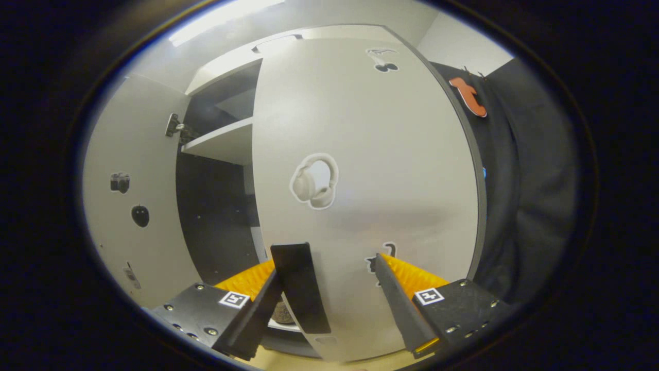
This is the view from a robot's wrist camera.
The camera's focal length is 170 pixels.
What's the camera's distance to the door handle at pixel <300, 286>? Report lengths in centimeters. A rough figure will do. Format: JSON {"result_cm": 12}
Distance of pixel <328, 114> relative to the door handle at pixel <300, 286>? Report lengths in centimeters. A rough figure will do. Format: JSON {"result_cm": 20}
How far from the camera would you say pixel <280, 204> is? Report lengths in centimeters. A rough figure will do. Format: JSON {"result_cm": 17}
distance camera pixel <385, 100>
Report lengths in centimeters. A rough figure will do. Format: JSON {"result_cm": 16}
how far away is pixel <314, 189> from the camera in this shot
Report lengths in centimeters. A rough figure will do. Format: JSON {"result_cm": 17}
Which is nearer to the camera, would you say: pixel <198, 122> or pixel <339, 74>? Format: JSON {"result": "pixel <339, 74>"}
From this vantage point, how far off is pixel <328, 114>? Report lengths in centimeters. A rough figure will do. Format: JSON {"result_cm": 17}
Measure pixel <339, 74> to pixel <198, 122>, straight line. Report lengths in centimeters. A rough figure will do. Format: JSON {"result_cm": 35}
